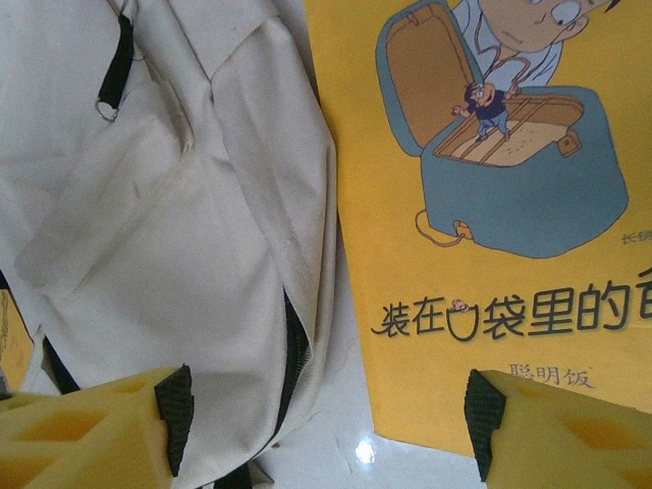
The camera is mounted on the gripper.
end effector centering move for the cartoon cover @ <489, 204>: right 5.6cm and up 2.3cm
